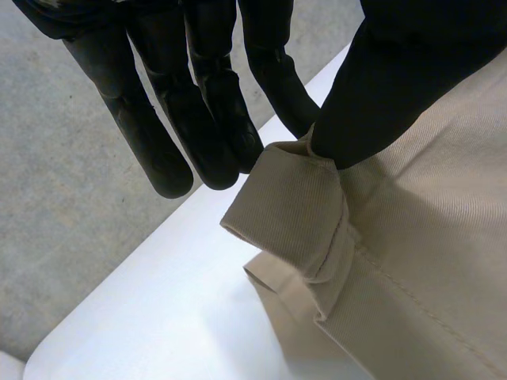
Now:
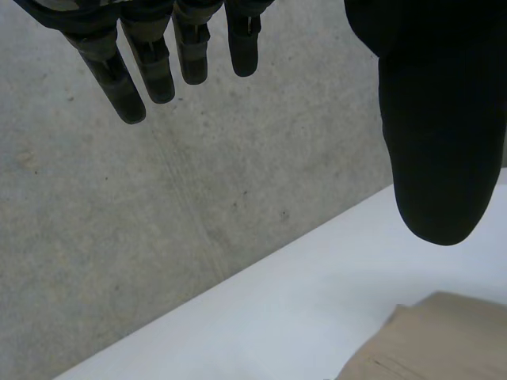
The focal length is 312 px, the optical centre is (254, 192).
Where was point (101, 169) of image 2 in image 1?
[62, 88]
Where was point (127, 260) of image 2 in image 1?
[123, 173]
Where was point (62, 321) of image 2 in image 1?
[86, 240]
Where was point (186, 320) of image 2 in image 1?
[197, 208]
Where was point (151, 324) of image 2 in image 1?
[166, 222]
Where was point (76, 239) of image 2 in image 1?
[67, 165]
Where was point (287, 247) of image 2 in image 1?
[267, 125]
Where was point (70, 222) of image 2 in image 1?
[53, 150]
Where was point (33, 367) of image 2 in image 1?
[78, 281]
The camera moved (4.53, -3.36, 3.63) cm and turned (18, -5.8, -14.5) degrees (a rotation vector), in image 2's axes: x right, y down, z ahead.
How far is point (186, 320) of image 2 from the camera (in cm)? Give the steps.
In image 1: (197, 208)
Lens distortion: small
With the camera's turn undone = (197, 208) rotated by (-18, 5.8, 14.5) degrees = (212, 297)
Shift in x = 212 - 186 = 26 px
Pixels from centre = 212 - 254 = -42 px
Depth = (focal length * move right - pixels from centre * move ahead) / shift = (312 * 4.53 - (-42) * 3.63) / 26 = (1413.36 - (-152.46)) / 26 = 1565.82 / 26 = 60.2 cm
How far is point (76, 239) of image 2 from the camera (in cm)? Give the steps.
In image 1: (67, 165)
Lens distortion: small
With the camera's turn undone = (67, 165) rotated by (-18, 5.8, 14.5) degrees = (107, 222)
Shift in x = 107 - 76 = 31 px
Pixels from centre = 107 - 254 = -147 px
Depth = (focal length * move right - pixels from centre * move ahead) / shift = (312 * 4.53 - (-147) * 3.63) / 31 = (1413.36 - (-533.61)) / 31 = 1946.97 / 31 = 62.8 cm
